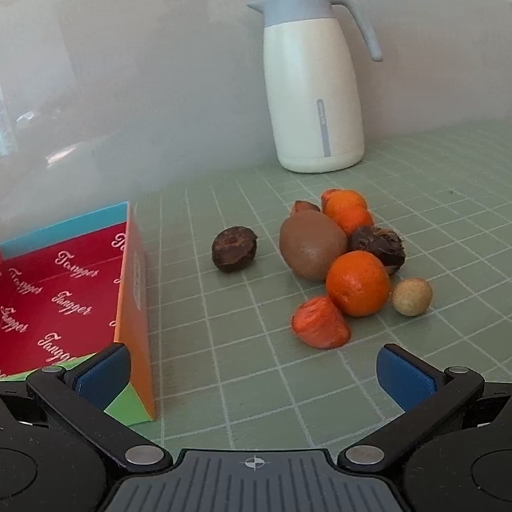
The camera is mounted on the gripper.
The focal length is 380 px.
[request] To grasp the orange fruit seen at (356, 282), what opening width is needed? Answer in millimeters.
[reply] approx. 40 mm
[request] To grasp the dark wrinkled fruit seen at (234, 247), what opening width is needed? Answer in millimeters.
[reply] approx. 39 mm
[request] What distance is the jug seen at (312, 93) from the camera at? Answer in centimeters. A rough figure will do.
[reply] approx. 45 cm
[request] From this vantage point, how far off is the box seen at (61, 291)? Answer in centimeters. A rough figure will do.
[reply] approx. 34 cm
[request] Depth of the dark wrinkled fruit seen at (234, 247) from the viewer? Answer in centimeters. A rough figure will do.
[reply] approx. 32 cm
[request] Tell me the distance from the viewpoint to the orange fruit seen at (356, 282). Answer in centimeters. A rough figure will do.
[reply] approx. 23 cm
